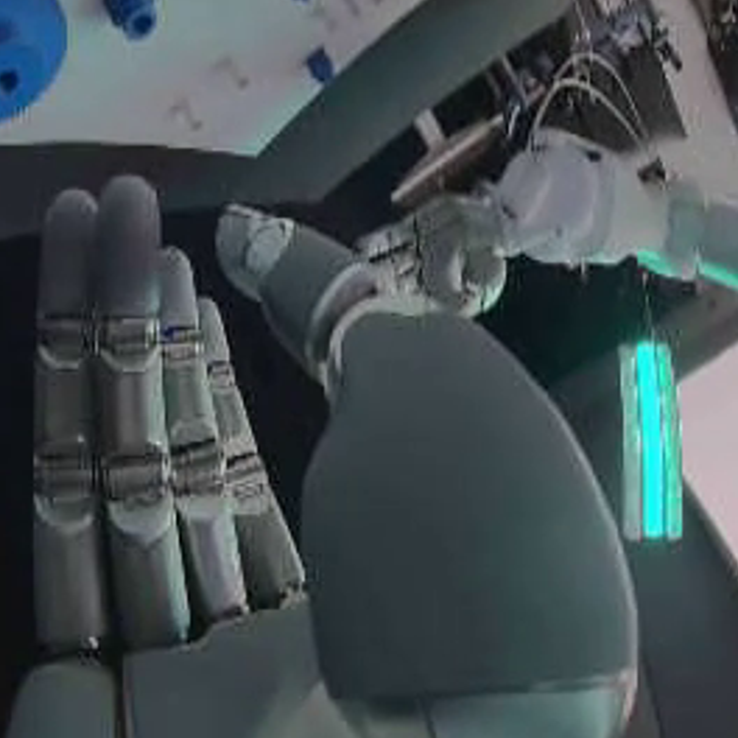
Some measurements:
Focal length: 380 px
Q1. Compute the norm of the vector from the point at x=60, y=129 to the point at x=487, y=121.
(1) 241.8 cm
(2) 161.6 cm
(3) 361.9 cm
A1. (2) 161.6 cm

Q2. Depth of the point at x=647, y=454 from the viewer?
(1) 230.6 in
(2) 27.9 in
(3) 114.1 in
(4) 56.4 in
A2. (2) 27.9 in

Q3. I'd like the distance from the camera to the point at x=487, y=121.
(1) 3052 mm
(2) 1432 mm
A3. (2) 1432 mm

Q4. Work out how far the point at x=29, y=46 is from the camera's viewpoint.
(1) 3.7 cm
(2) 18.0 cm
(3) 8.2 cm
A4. (3) 8.2 cm

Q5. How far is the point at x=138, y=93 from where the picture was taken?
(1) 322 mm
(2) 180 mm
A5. (2) 180 mm

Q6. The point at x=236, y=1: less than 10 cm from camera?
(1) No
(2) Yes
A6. (1) No

